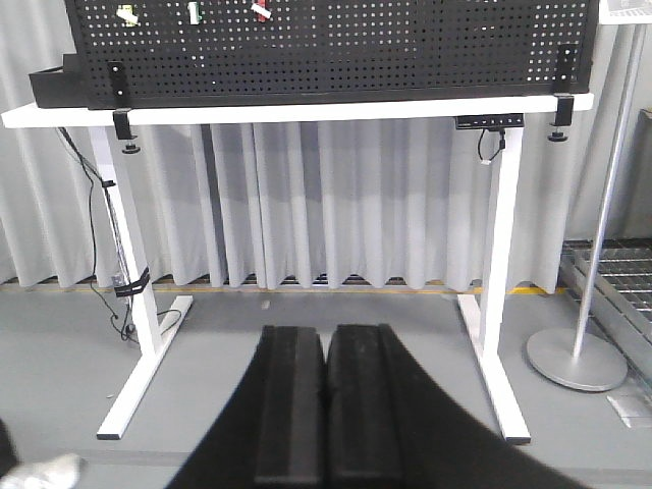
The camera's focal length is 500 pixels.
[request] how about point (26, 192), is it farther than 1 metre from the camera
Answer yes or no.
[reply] Yes
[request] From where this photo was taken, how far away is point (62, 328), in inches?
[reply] Looks like 71.9 inches.
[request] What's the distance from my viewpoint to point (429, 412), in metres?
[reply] That's 0.081 metres.
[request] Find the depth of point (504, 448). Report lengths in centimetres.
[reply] Approximately 7.3 centimetres.
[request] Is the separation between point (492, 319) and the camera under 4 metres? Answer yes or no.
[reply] Yes
